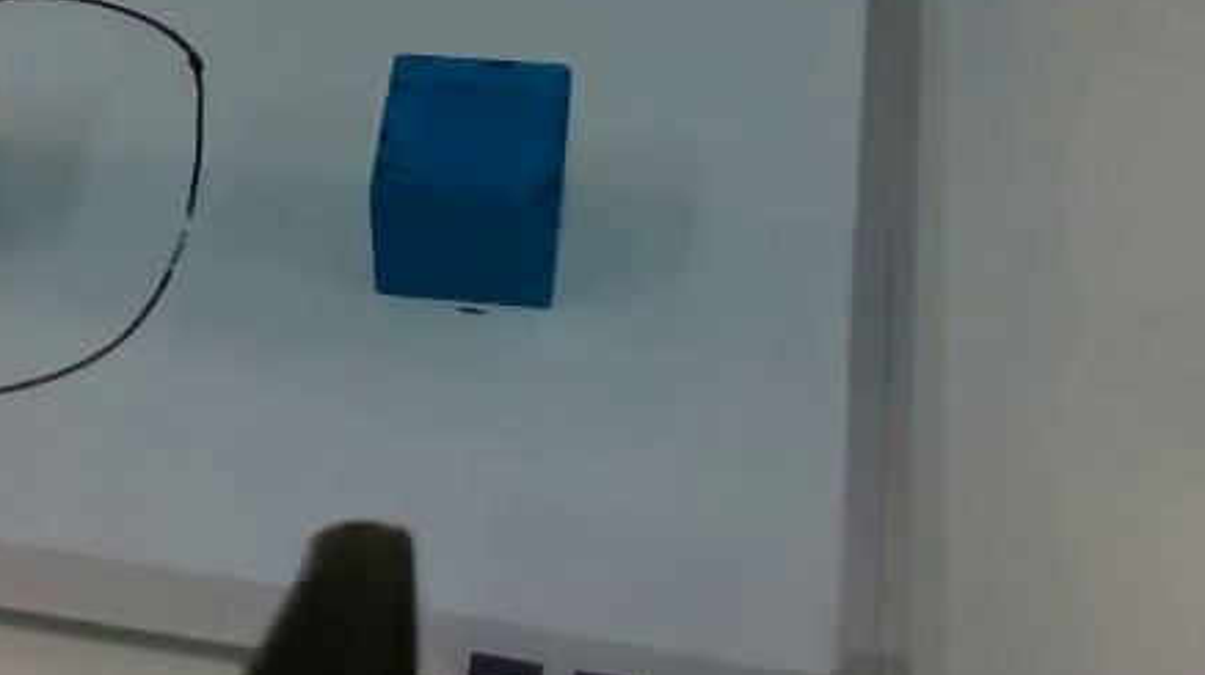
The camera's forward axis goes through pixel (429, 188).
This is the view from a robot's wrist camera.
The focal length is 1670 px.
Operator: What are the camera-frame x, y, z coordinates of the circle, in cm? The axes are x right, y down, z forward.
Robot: (-10.6, 2.3, 48.5)
